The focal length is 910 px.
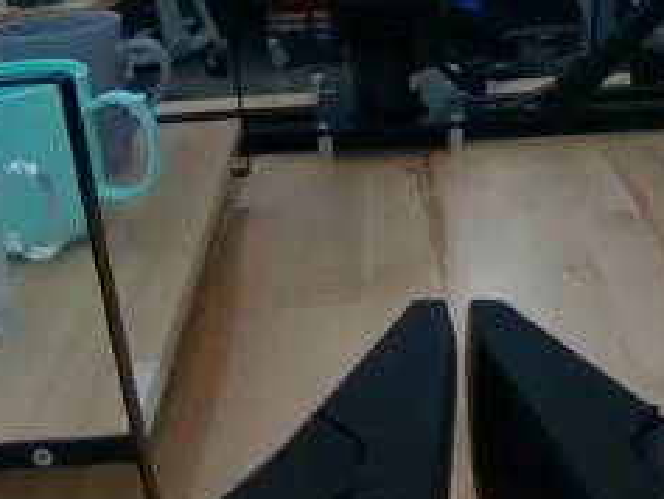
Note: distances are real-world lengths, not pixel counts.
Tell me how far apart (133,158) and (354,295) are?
0.520 ft

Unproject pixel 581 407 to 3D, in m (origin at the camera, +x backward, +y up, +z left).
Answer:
(-0.075, -0.013, -0.021)

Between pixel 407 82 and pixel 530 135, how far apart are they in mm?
111

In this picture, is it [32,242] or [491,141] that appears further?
[491,141]

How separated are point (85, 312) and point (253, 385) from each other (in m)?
0.084

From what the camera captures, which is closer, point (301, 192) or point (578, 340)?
point (578, 340)

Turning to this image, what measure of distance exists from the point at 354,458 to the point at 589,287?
450 mm

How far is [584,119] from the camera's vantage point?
727 mm

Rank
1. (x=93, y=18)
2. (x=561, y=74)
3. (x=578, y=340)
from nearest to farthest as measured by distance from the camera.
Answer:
(x=578, y=340), (x=93, y=18), (x=561, y=74)

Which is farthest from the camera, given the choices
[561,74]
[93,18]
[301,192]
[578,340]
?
[561,74]

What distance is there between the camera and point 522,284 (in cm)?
50.6

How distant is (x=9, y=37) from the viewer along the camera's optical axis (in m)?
0.570

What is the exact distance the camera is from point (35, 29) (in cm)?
58.3

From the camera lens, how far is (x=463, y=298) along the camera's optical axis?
498 millimetres

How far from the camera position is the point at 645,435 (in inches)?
2.74

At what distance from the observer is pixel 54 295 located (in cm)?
44.3

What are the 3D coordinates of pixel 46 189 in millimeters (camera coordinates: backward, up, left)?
(-468, 31, 144)

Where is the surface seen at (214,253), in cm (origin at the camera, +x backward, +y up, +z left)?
(-57.9, -0.2, 7.3)

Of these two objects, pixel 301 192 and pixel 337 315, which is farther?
pixel 301 192

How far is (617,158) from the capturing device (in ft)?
2.204

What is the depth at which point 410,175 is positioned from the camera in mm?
674

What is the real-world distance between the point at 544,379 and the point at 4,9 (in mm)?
2115

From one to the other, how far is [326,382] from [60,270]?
0.478 ft
